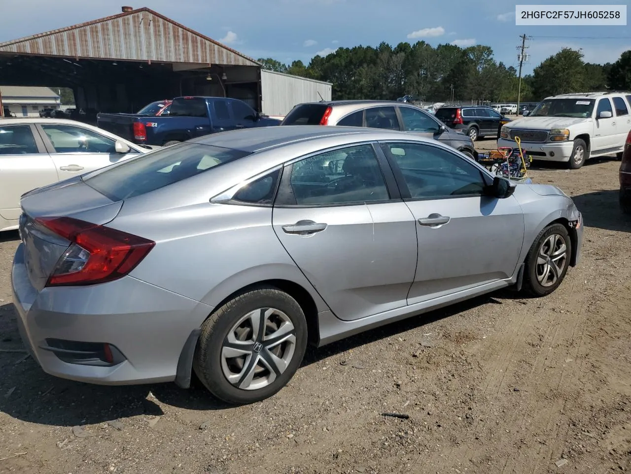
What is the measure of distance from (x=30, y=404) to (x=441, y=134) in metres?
7.96

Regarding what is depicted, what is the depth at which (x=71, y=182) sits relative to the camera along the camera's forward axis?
3662 millimetres

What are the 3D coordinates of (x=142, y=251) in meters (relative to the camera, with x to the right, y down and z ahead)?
(-0.86, 0.07, 2.58)

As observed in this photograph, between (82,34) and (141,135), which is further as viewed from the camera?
(82,34)

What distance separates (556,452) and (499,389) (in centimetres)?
61

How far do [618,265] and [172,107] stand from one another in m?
11.1

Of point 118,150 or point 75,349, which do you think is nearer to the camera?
point 75,349

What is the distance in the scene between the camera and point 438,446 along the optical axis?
276 centimetres

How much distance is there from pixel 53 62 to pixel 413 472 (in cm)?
3148

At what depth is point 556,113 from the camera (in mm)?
14008

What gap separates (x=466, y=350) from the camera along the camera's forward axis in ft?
12.6

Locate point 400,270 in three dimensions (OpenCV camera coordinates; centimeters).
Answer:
(58, 23, 355)

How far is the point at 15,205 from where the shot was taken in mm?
6324

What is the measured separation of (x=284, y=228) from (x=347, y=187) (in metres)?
0.64

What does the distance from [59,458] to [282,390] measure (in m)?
1.28

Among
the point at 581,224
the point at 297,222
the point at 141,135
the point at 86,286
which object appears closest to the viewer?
the point at 86,286

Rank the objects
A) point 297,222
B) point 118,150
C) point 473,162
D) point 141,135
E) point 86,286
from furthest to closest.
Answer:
point 141,135 → point 118,150 → point 473,162 → point 297,222 → point 86,286

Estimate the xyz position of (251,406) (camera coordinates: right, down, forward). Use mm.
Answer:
(-383, 1006, 3090)

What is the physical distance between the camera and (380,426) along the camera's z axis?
293 cm

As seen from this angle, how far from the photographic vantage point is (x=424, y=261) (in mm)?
3668

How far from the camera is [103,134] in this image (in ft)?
23.2

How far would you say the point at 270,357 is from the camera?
10.00 feet
